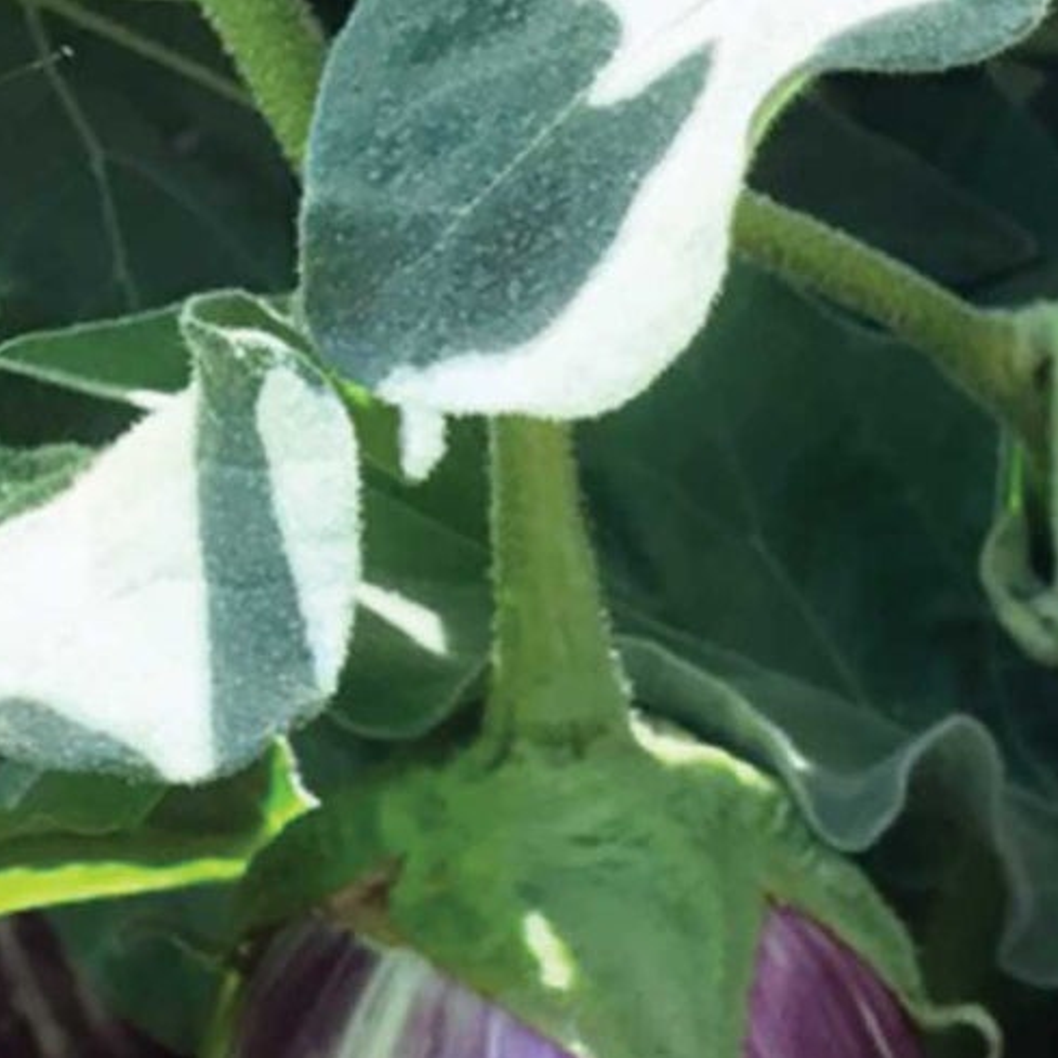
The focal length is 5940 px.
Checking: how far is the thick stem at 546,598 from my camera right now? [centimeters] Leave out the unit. 51.0
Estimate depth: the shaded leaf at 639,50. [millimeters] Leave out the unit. 441
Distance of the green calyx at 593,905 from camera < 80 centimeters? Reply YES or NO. YES.
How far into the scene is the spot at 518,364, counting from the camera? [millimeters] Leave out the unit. 422
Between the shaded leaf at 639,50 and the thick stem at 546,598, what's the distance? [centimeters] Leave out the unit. 8.0
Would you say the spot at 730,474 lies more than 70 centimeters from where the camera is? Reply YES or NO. NO.
